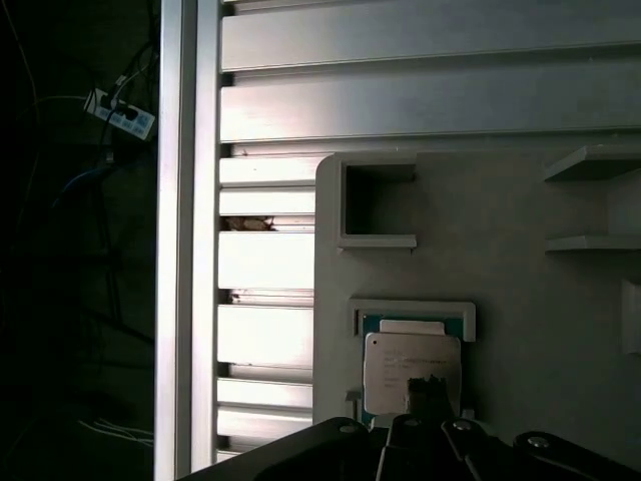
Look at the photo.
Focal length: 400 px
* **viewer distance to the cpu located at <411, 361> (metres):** 0.17
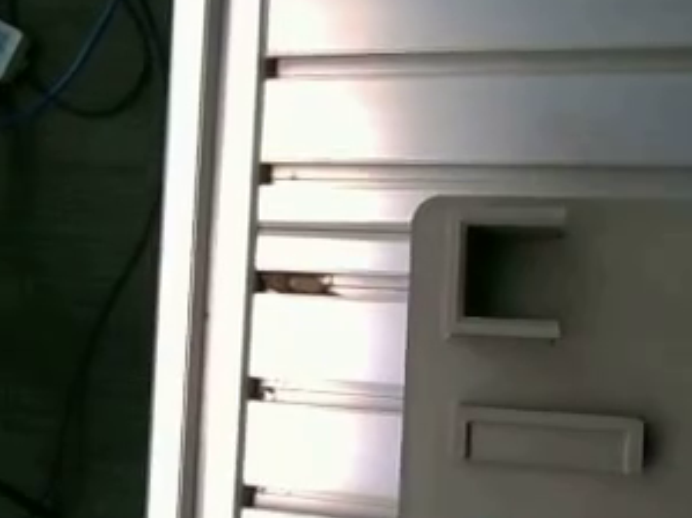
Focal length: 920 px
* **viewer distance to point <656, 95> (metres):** 0.32
